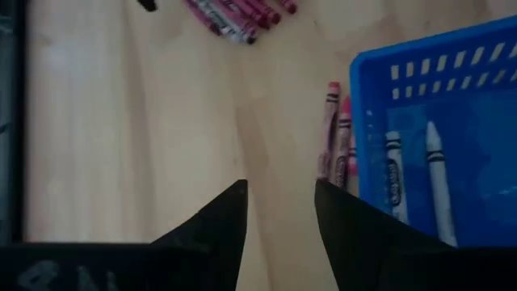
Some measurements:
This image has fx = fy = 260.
Prompt: Am I, at my fingertips, closer than 5 inches to the pinkish-red crayon at <205, 20>? True or false?
Response: false

Prompt: how far is the hand from the pink crayon at <333, 96> at the finger tips
Response: 4.2 inches

Prompt: Please estimate how far the silvery-grey crayon at <393, 149> lies ahead of the gripper tips along its pointing axis.
Response: 2.3 inches

Prompt: Right or left: which way to slide the gripper toward the silvery-grey crayon at <393, 149>?
Response: right

